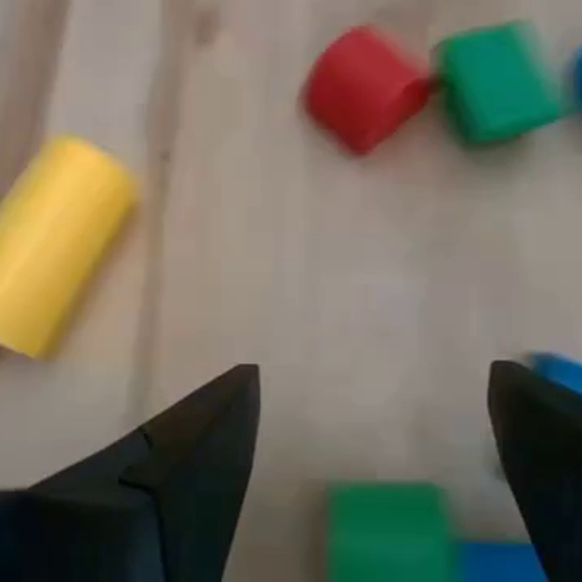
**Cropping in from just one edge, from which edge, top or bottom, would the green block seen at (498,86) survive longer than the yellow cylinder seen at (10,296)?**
bottom

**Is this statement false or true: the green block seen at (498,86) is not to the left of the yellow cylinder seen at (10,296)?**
true

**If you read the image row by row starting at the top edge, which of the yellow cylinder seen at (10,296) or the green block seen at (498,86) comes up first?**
the green block

